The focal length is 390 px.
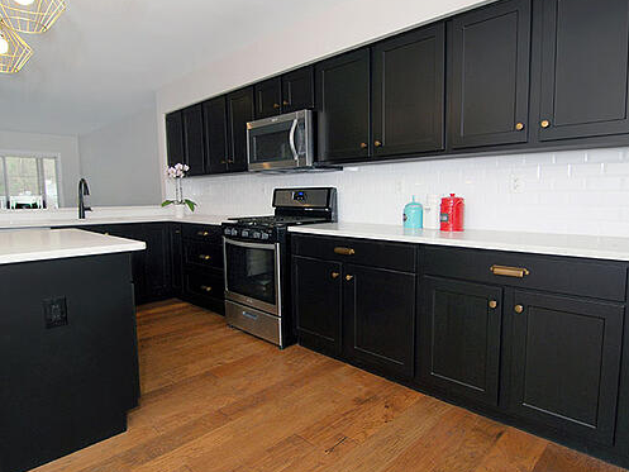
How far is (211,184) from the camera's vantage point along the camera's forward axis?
15.7 ft

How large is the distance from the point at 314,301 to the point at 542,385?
1.47 metres

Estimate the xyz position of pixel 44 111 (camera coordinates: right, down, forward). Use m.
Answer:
(-3.99, -1.84, 5.97)

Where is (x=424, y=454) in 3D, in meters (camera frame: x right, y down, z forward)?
(0.49, 0.96, 1.71)

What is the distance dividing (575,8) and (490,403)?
191 cm

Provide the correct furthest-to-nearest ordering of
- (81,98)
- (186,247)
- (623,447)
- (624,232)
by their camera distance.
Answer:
(81,98), (186,247), (624,232), (623,447)

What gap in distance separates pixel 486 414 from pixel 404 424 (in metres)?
0.43

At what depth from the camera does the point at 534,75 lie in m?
1.91

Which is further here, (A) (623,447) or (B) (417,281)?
(B) (417,281)

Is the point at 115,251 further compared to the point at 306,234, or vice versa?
the point at 306,234

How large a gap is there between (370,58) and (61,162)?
6.95 metres

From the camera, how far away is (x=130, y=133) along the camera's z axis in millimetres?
6440

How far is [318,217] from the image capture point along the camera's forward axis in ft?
11.0

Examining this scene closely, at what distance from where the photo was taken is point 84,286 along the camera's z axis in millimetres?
1783

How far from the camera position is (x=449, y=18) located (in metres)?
2.20

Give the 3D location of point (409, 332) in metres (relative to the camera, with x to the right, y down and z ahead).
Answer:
(0.54, 0.54, 2.20)

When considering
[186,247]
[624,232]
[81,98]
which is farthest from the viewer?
[81,98]

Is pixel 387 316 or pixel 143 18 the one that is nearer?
pixel 387 316

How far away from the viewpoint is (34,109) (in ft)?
19.1

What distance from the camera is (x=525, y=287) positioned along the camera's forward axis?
1.74 m

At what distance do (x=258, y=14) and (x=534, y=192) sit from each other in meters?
2.38

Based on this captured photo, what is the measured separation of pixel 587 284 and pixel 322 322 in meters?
1.62

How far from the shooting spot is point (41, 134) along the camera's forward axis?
718 centimetres
